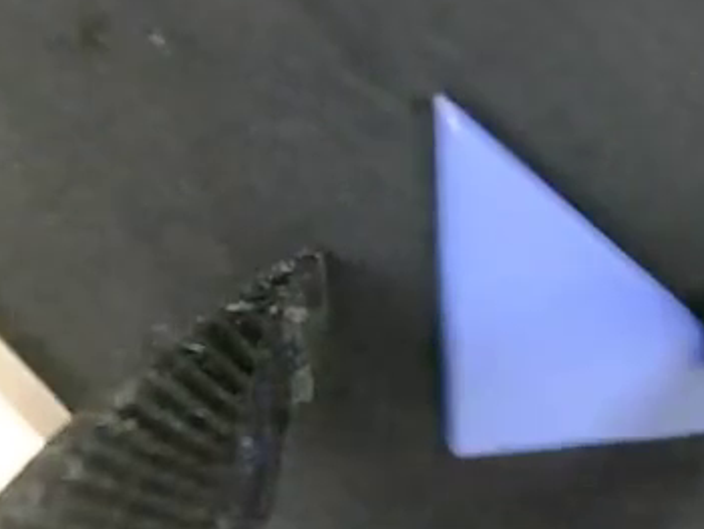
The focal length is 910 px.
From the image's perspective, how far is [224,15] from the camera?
0.345ft

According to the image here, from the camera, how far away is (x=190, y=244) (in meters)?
0.118

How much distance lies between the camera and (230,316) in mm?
111

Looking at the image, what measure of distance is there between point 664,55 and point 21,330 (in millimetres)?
89

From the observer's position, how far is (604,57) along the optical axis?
0.362 feet

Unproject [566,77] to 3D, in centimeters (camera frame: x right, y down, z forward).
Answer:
(2.7, -2.3, 11.1)

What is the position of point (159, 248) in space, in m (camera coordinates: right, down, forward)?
(-0.025, -0.002, 0.118)

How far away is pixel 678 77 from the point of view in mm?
112

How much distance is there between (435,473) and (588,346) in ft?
0.108

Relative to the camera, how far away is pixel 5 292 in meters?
0.120

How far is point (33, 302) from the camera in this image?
4.74 inches

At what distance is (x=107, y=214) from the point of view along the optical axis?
116 mm

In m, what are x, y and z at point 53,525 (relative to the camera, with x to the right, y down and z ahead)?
(-0.027, 0.023, 0.087)

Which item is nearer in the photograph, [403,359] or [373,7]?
[373,7]

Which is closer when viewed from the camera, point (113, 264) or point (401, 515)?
point (113, 264)

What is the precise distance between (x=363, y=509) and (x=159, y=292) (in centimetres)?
4.6

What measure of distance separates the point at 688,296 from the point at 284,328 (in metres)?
0.057

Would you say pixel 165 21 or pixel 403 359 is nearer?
pixel 165 21

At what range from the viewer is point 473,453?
0.411ft

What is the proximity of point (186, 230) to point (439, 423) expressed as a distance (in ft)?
0.151

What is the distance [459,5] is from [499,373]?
1.86 inches
